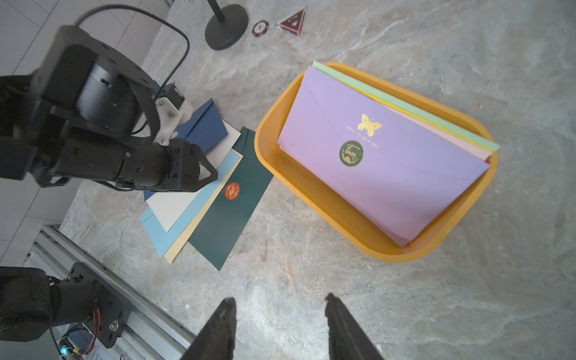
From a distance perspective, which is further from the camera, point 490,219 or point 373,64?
point 373,64

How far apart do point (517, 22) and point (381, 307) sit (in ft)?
1.312

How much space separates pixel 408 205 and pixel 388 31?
299 millimetres

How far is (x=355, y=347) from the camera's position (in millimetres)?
63

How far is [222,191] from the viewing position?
0.366 meters

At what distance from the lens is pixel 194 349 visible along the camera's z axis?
0.209 ft

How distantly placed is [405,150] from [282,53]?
32.9 centimetres

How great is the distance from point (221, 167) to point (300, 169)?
0.162m

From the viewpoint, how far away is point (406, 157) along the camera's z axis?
0.691ft

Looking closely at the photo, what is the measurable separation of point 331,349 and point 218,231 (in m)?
0.291

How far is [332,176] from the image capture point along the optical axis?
10.48 inches

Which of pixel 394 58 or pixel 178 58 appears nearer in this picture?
pixel 394 58

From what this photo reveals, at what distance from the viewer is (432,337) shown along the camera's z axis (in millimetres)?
215

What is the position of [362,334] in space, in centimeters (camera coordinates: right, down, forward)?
(2.8, 4.6, 6.9)

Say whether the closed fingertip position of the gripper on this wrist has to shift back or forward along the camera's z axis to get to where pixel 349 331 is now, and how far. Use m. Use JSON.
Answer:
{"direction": "back", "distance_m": 0.026}

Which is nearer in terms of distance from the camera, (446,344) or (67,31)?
(67,31)

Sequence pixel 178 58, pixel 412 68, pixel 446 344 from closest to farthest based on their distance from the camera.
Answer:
pixel 446 344
pixel 412 68
pixel 178 58

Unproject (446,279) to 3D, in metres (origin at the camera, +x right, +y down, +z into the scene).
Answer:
(0.187, 0.092, 0.225)

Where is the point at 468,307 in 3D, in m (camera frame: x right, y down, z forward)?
(0.200, 0.114, 0.212)

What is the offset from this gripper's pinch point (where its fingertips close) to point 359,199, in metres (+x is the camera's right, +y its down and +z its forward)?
(0.098, -0.040, 0.154)

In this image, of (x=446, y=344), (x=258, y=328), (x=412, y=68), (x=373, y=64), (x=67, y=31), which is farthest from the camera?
(x=373, y=64)

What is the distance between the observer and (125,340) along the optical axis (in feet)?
1.121

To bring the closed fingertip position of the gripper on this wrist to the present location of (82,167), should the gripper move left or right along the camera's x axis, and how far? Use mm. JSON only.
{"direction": "left", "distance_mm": 202}

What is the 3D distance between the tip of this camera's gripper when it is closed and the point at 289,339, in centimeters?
21.0

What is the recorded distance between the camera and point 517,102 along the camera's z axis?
249 millimetres

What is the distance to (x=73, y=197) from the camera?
1.865ft

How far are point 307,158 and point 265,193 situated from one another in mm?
91
